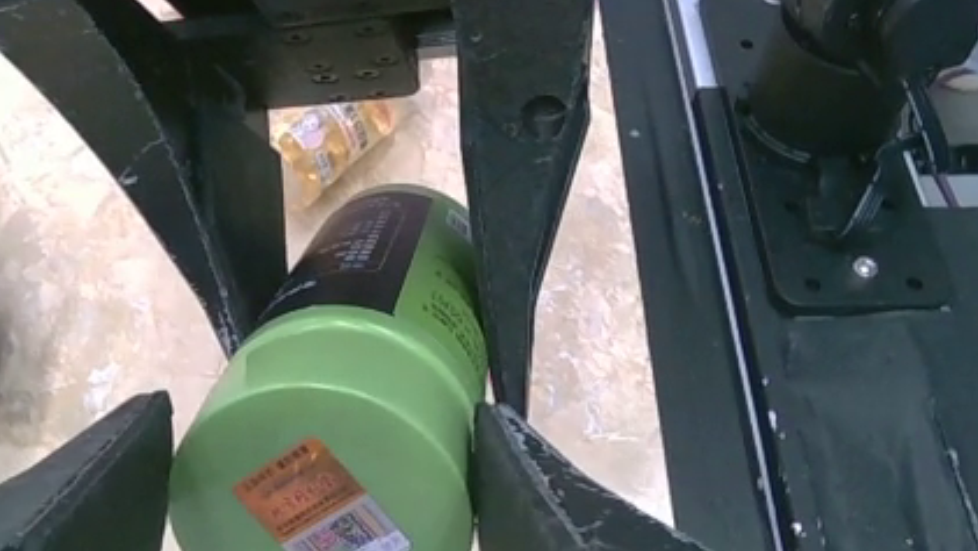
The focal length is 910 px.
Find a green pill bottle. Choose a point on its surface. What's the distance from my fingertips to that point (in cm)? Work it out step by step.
Where the fingertips would meet: at (322, 429), depth ≈ 14.8 cm
Green pill bottle: at (319, 470), depth ≈ 13.9 cm
Ahead = object depth − fingertip depth = 13.9 − 14.8 = -0.9 cm
Right of the fingertips ≈ 0.0 cm
Down from the fingertips ≈ 0.5 cm
Total distance = √(ahead² + right² + down²) = √((-0.9)² + 0.0² + 0.5²) = 1.0 cm
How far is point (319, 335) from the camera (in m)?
0.15
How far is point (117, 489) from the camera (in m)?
0.11
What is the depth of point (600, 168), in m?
0.42
